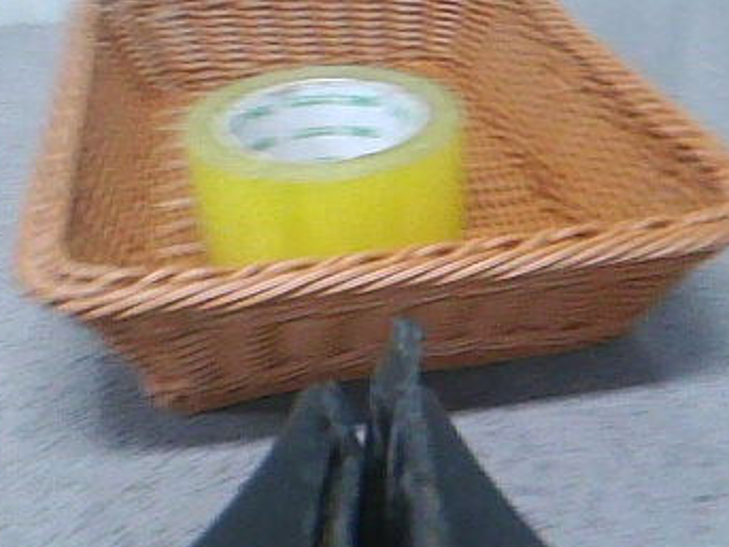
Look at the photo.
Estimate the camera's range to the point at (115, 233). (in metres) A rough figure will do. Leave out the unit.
0.40

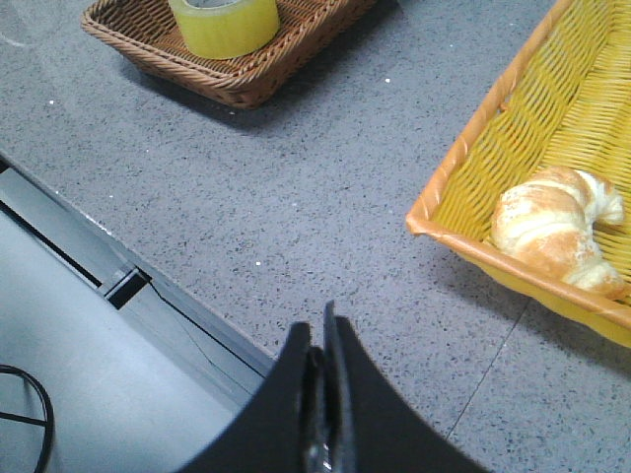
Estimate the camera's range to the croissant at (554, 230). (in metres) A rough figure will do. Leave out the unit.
0.29

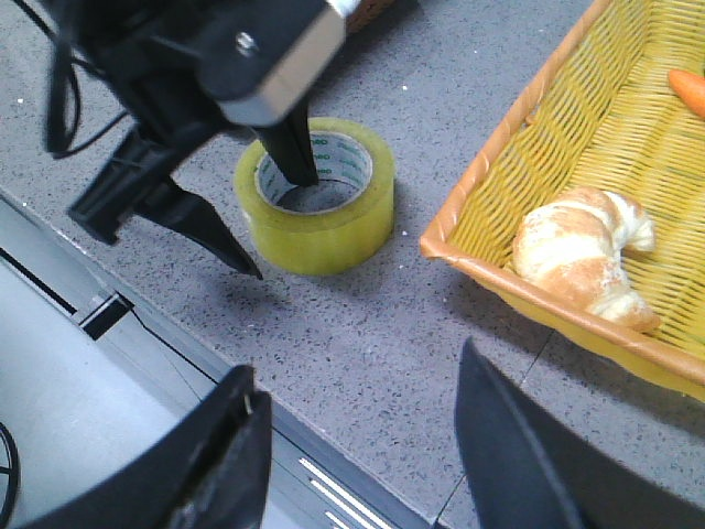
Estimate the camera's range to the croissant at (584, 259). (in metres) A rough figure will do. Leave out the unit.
0.29

